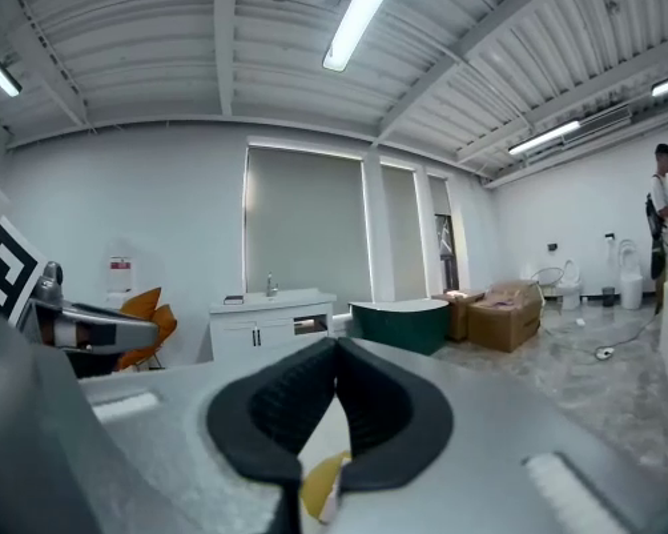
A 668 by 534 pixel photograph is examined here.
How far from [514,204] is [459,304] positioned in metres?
2.838

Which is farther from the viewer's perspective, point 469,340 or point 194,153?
point 469,340

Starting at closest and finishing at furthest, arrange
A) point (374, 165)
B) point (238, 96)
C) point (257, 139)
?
point (238, 96)
point (257, 139)
point (374, 165)

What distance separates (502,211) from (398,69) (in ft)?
11.613

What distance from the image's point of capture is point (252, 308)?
1.394m

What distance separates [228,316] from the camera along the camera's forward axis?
133.9 cm

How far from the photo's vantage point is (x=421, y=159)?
2735 millimetres

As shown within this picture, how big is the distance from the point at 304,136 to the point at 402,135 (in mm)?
1356

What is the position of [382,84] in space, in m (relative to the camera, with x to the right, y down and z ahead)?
(0.484, -1.787, 1.486)

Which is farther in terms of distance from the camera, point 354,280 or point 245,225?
point 354,280

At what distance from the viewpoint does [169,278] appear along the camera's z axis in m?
1.554

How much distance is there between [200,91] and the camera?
51.24 inches

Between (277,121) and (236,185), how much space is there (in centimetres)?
81.4

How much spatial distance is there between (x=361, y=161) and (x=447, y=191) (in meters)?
1.824

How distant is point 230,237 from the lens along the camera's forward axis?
177.1 centimetres

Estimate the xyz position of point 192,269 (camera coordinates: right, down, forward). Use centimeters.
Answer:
(-129.5, 5.2, 163.8)

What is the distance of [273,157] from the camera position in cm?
201.4

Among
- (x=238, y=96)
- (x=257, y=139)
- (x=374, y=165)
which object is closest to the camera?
(x=238, y=96)

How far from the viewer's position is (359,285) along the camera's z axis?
2392 mm

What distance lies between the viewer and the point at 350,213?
236.6cm

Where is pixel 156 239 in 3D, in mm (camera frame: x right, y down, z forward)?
(-1644, -212, 1501)

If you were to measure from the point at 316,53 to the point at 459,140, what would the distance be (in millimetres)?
2410

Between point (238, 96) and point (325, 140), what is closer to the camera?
point (238, 96)
